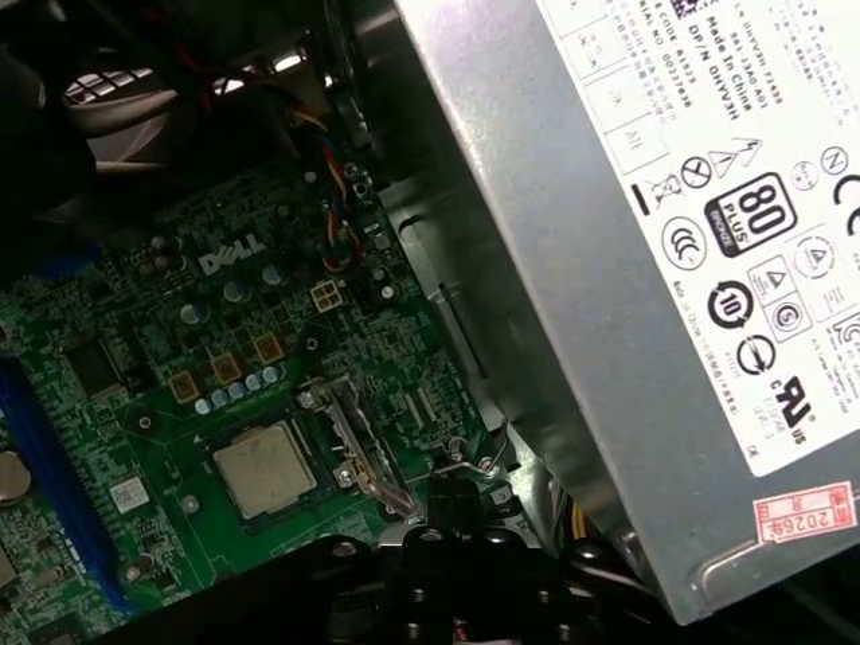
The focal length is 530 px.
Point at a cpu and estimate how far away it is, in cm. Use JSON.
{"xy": [265, 468], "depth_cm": 21.2}
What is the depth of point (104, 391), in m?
0.213
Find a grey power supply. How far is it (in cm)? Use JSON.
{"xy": [645, 269], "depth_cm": 7.5}
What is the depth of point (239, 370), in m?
0.209
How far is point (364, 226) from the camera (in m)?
0.214
